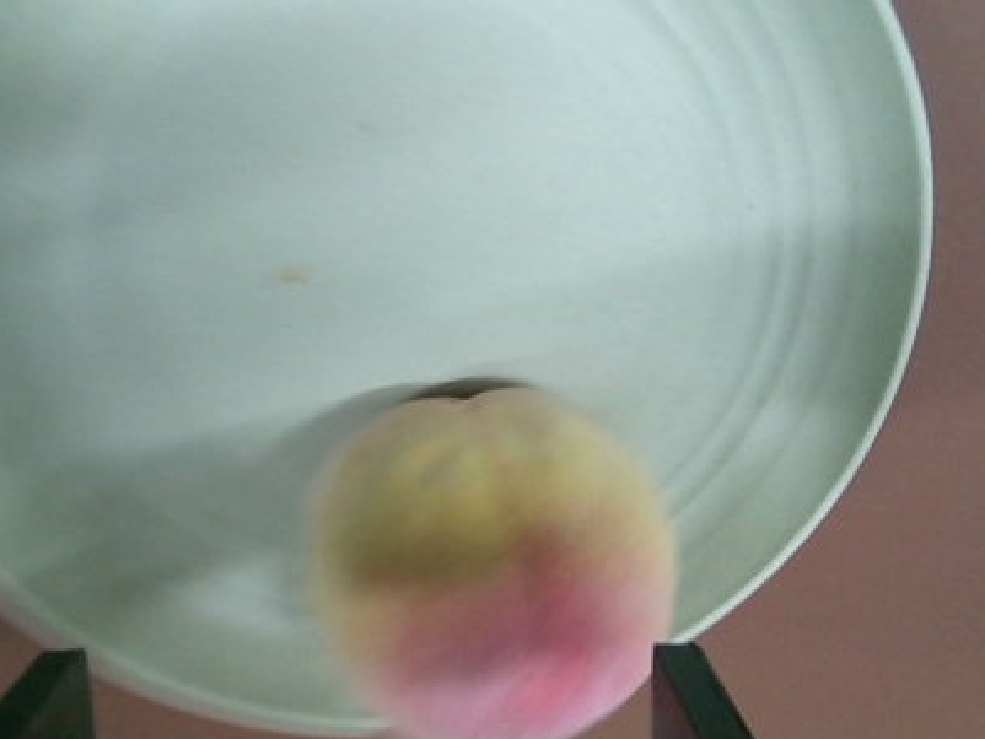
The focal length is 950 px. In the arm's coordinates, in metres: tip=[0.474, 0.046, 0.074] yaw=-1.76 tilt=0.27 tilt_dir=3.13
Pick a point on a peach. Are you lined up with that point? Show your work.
Peach: at (490, 573)
Spot straight below the gripper: (372, 568)
Gap right in the image ≈ 0.023 m
Gap up in the image ≈ 0.001 m
Image right, in the arm's axes = (cos(yaw), sin(yaw)) = (cos(-1.76), sin(-1.76)) = (-0.188, -0.982)
Image up, in the arm's axes = (-sin(yaw), cos(yaw)) = (0.982, -0.188)
Move = gap right × image right + gap up × image up = 0.023 × (-0.188, -0.982) + 0.001 × (0.982, -0.188) = (-0.003, -0.023) m
Target = tip + move = (0.474, 0.046) + (-0.003, -0.023) = (0.471, 0.023) m
Length of the move = √((-0.003)² + (-0.023)²) = 0.023 m
Lined up (within 0.02 m)? 0.023 ≥ 0.02, so no
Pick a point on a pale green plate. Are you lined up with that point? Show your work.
Pale green plate: at (259, 96)
Spot straight below the gripper: (372, 568)
Gap right in the image ≈ -0.020 m
Gap up in the image ≈ 0.086 m
Image right, in the arm's axes = (cos(yaw), sin(yaw)) = (cos(-1.76), sin(-1.76)) = (-0.188, -0.982)
Image up, in the arm's axes = (-sin(yaw), cos(yaw)) = (0.982, -0.188)
Move = gap right × image right + gap up × image up = -0.020 × (-0.188, -0.982) + 0.086 × (0.982, -0.188) = (0.088, 0.003) m
Target = tip + move = (0.474, 0.046) + (0.088, 0.003) = (0.562, 0.049) m
Length of the move = √(0.088² + 0.003²) = 0.088 m
Lined up (within 0.02 m)? 0.088 ≥ 0.02, so no
